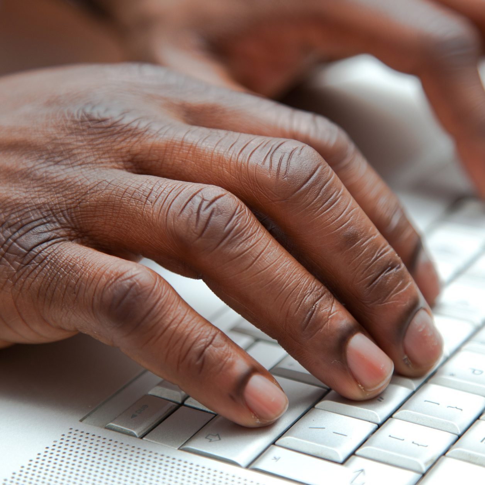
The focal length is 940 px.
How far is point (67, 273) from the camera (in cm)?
22.2
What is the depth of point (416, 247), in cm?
25.6
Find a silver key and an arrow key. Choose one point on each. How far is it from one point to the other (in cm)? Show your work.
Silver key: at (256, 438), depth ≈ 21.0 cm
Arrow key: at (142, 416), depth ≈ 21.7 cm
Gap across the image ≈ 2.6 cm
Depth gap = 21.7 − 21.0 = 0.7 cm
Straight-line distance = √(gap across the image² + depth gap²) = √(2.6² + 0.7²) = 2.7 cm
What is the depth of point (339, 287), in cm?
23.4
